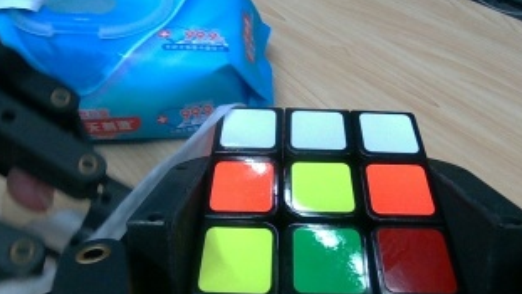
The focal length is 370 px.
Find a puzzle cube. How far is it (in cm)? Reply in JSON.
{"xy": [318, 210], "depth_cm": 7.5}
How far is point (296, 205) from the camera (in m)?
0.07
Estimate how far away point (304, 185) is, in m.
0.08
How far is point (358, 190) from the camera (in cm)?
7.8
